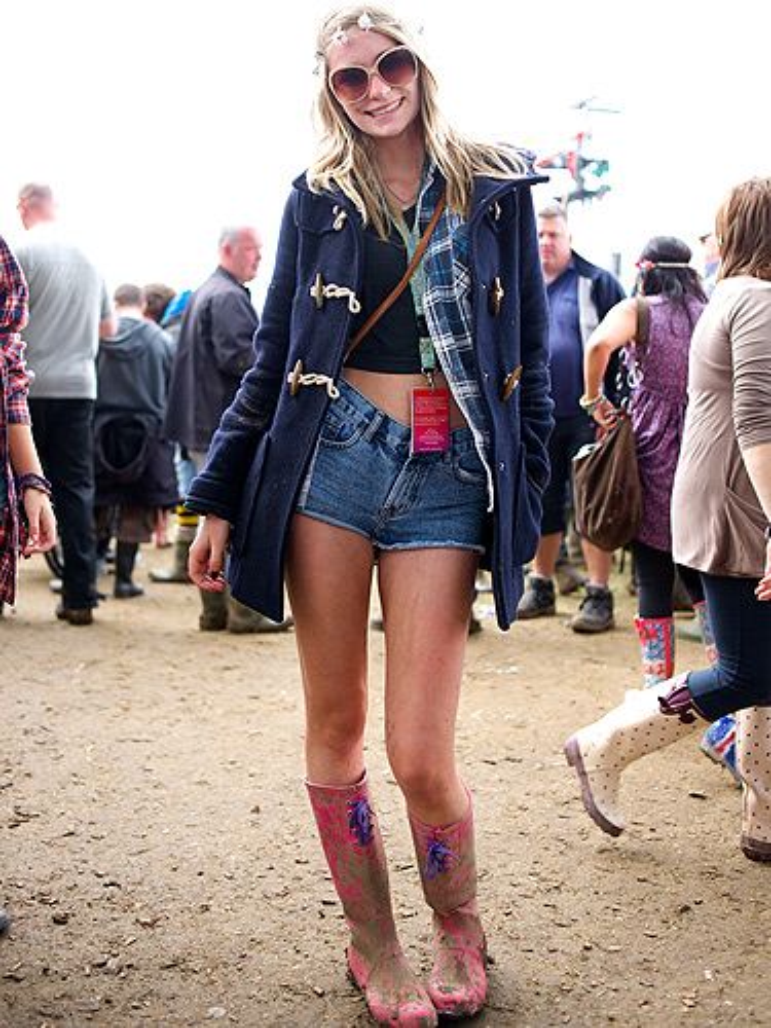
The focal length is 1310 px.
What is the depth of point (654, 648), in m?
4.699
